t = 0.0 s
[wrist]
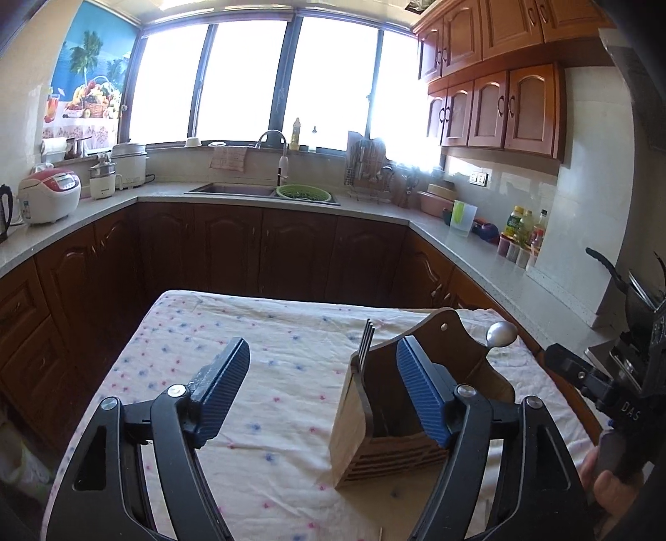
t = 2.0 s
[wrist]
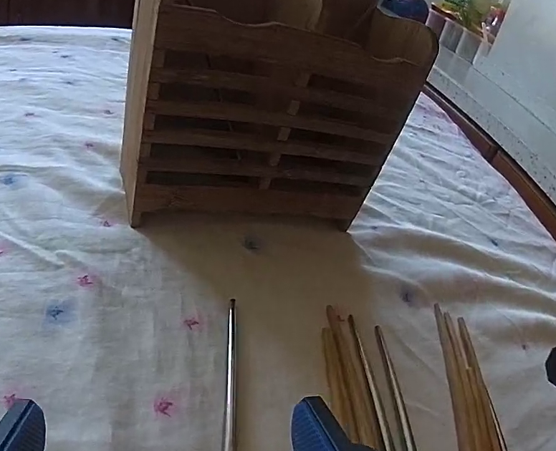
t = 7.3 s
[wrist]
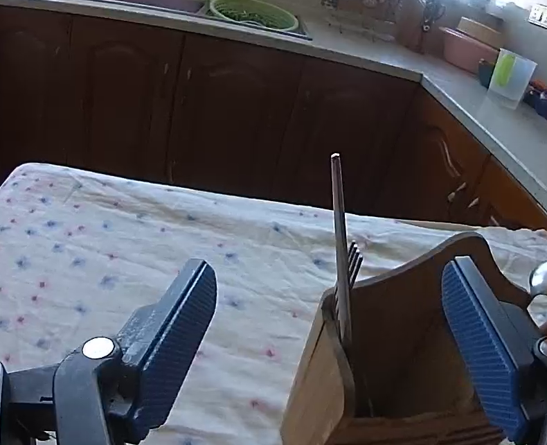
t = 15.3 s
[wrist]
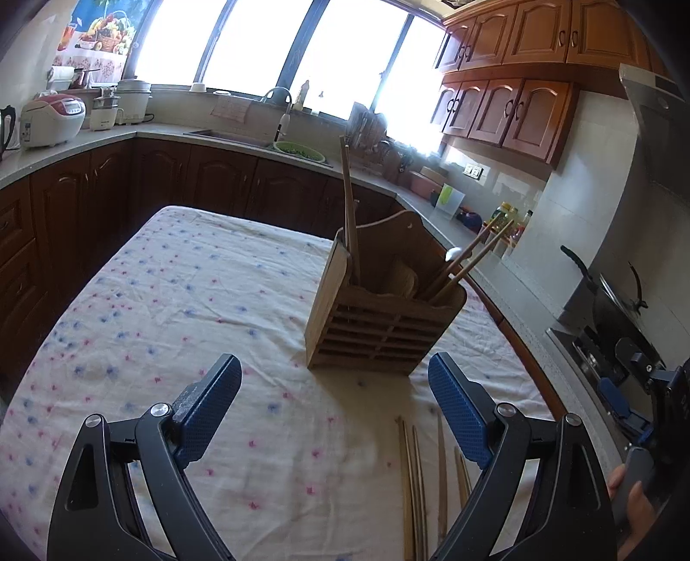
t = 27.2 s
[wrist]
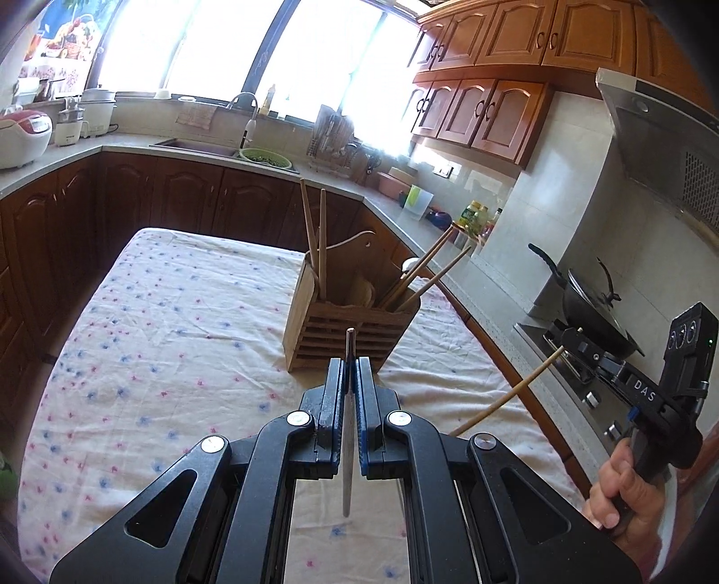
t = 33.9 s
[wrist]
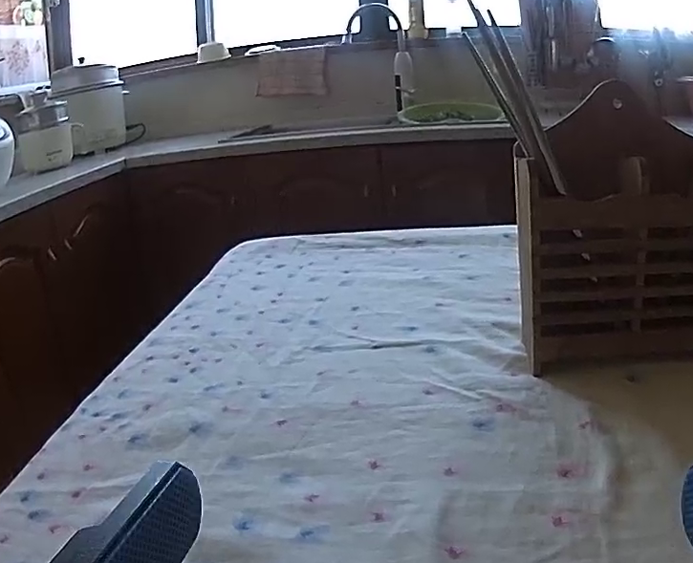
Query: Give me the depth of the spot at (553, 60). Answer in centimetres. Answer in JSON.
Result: {"result_cm": 157.0}
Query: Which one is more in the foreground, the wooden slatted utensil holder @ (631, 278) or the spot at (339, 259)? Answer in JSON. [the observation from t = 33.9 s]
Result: {"result": "wooden slatted utensil holder @ (631, 278)"}
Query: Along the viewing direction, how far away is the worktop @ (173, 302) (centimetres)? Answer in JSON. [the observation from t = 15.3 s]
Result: {"result_cm": 28.5}
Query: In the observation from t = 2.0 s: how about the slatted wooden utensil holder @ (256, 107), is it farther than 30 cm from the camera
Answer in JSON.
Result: {"result": false}
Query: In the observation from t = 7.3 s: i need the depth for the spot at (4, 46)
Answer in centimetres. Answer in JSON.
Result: {"result_cm": 104.7}
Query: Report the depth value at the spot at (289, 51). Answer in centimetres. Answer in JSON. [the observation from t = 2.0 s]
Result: {"result_cm": 18.7}
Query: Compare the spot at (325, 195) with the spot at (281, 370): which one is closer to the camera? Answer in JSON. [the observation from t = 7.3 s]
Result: {"result": "spot at (281, 370)"}
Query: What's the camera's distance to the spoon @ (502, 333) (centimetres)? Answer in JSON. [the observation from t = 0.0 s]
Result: {"result_cm": 20.3}
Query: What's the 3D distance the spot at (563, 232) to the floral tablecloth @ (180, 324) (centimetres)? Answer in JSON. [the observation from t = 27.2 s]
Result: {"result_cm": 103.8}
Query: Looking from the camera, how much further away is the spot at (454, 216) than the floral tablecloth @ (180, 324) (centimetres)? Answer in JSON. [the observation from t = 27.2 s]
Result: {"result_cm": 115.4}
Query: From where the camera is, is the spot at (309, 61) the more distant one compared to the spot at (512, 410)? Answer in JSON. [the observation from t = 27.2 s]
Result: {"result": true}
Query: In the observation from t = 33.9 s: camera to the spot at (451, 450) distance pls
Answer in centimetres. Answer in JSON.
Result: {"result_cm": 29.6}
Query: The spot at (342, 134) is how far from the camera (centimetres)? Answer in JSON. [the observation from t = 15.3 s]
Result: {"result_cm": 154.6}
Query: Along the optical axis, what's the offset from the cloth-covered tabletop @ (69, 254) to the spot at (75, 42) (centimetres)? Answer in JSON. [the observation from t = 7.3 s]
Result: {"result_cm": 68.9}
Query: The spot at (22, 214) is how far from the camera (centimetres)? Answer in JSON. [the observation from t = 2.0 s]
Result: {"result_cm": 19.6}
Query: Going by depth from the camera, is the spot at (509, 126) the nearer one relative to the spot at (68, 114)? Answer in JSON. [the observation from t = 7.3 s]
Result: {"result": true}
